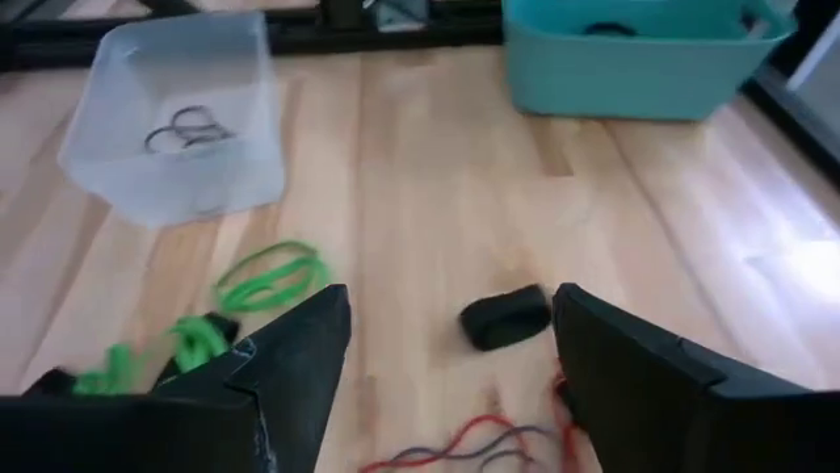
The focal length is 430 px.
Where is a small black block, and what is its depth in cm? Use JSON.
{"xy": [505, 315], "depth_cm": 23.4}
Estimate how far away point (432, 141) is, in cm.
35.4
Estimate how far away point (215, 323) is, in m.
0.24
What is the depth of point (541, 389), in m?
0.23
